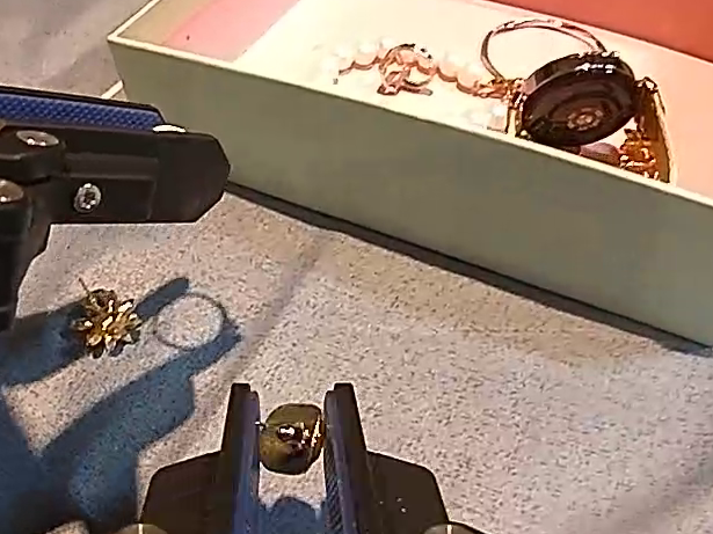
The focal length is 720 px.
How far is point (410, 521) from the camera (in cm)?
8.2
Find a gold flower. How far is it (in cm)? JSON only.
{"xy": [106, 321], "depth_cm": 19.1}
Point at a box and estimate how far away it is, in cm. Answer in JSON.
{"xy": [449, 170], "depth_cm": 17.9}
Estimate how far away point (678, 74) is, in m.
0.250
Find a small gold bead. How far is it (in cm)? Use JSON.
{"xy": [292, 438], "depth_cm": 11.7}
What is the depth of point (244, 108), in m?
0.205
